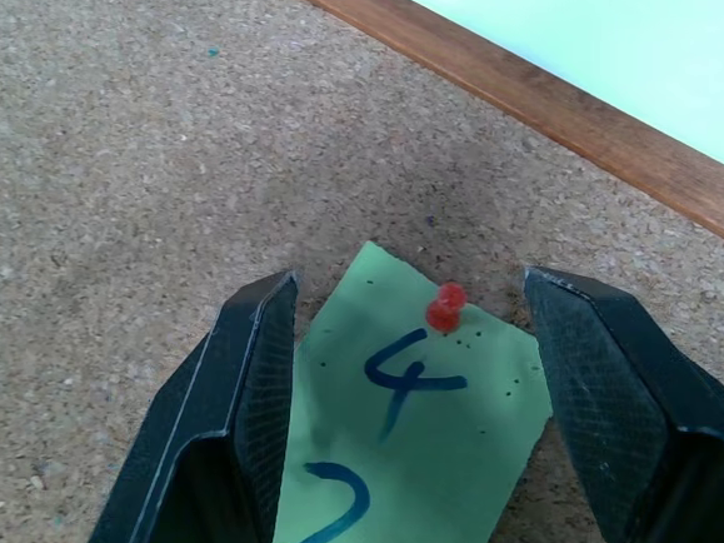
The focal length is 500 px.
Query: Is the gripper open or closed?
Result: The gripper is open, with its two fingers apart.
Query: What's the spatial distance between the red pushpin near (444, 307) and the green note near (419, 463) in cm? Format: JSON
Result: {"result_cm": 3.2}
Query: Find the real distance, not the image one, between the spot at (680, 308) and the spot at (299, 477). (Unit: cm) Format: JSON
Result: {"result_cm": 9.4}
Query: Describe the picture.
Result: A red pushpin holds a green note with blue handwriting on a speckled cork board with a wooden edge, seen between two dark gripper fingers.
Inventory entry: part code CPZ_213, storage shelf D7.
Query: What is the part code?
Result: CPZ_213
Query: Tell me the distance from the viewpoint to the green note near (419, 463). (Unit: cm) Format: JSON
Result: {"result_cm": 9.9}
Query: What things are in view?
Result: A green note with blue writing, a red pushpin, a cork board, a brown wooden strip, a pale surface beyond it and two dark gripper fingers.
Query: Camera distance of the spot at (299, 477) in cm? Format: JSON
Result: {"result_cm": 9.7}
